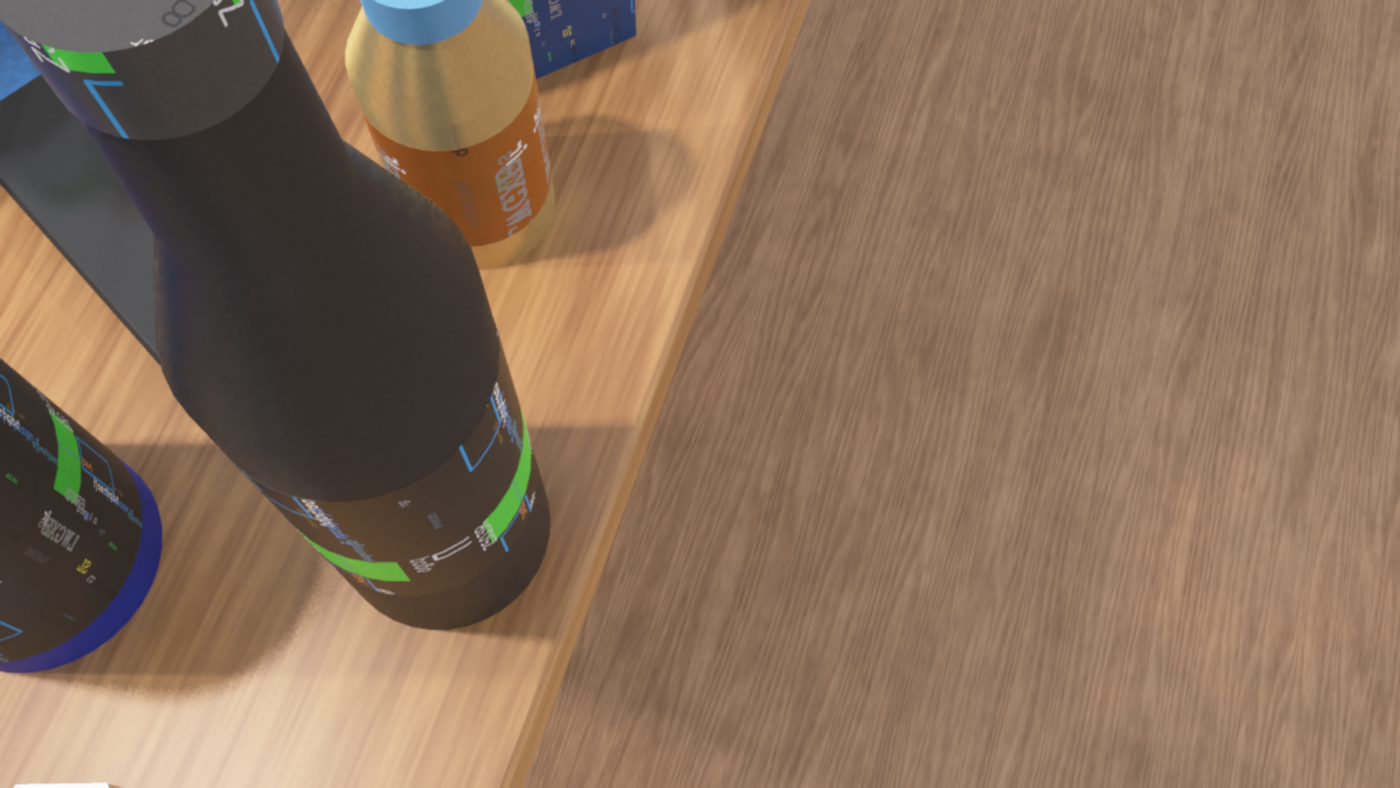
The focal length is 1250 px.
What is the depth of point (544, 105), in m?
0.42
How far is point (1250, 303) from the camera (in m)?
1.26
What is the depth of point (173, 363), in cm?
21.5
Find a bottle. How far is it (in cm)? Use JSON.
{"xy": [308, 302], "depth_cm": 19.5}
